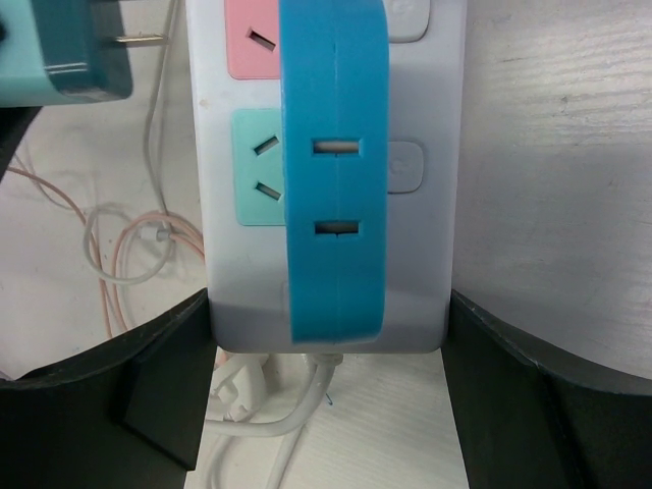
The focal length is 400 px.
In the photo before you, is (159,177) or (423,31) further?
(159,177)

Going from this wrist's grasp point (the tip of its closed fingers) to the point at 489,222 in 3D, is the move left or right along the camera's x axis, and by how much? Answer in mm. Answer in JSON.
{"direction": "right", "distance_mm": 53}

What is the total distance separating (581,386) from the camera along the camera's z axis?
0.062 meters

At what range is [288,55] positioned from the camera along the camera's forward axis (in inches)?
3.24

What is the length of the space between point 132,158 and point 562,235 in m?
0.220

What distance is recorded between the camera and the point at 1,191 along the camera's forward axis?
0.342 m

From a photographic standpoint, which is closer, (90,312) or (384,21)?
(384,21)

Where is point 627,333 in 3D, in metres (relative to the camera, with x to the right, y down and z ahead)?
(0.088, 0.025, 0.119)

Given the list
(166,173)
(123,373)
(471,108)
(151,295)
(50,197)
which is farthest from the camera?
(50,197)

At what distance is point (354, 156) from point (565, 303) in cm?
8.7

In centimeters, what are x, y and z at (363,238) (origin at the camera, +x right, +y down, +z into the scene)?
(0.7, -0.3, 9.1)

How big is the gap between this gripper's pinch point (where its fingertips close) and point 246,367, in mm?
83

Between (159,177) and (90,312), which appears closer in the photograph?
(159,177)

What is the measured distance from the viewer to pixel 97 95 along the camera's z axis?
110mm

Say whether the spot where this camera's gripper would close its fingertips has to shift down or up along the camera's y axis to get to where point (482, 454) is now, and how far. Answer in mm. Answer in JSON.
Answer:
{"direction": "down", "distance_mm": 35}

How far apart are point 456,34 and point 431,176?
0.036m

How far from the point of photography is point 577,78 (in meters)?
0.112

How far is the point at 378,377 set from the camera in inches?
6.74

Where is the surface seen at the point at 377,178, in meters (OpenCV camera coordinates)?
(0.009, -0.016, 0.088)

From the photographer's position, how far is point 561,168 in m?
0.118

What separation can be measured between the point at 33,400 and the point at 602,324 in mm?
141

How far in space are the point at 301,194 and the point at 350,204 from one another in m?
0.011

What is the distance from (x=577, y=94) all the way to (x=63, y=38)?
0.138m

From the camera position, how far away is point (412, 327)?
0.120 metres

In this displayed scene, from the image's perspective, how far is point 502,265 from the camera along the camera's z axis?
0.438ft

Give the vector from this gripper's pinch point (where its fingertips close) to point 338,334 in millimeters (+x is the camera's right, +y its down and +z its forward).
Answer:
(2, 2, -52)

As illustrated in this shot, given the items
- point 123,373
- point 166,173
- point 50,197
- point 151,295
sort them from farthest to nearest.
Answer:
point 50,197 > point 151,295 > point 166,173 > point 123,373
